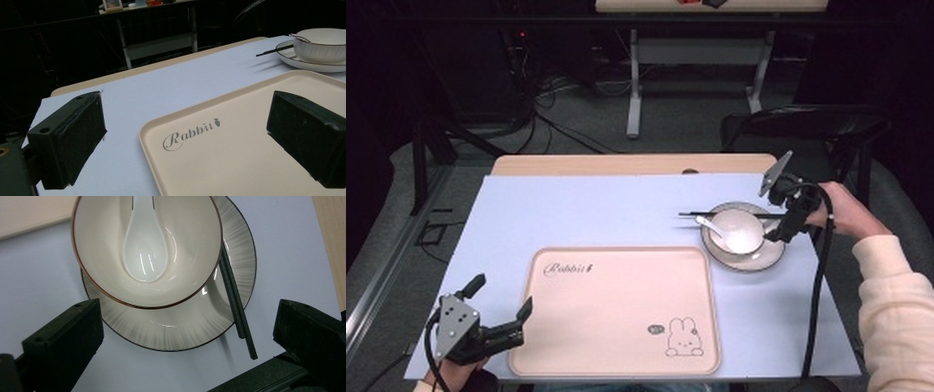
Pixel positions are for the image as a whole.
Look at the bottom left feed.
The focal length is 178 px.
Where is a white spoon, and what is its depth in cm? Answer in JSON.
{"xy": [144, 253], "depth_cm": 17.5}
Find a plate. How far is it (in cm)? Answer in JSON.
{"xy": [215, 310], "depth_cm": 20.8}
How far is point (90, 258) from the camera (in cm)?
14.1
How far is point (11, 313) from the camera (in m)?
0.185
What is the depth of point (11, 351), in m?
0.186
